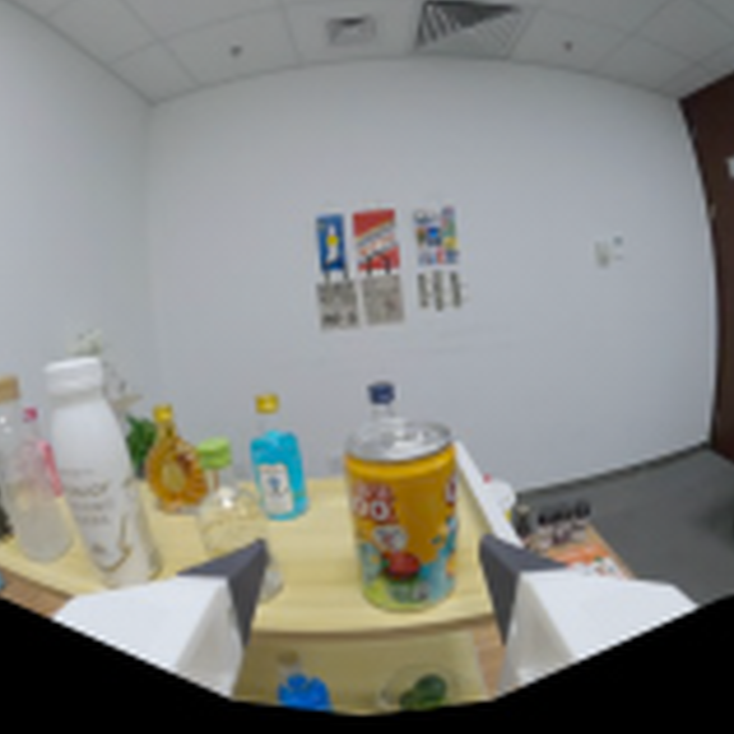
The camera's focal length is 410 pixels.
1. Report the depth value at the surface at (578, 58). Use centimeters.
156.2 cm.
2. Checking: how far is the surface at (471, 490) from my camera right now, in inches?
10.9 in.
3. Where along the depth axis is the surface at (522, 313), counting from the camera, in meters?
1.975 m.
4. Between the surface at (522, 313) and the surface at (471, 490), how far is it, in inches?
74.1 in.
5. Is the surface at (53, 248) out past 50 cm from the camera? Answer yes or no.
Yes.
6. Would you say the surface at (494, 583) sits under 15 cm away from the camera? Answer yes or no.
Yes.
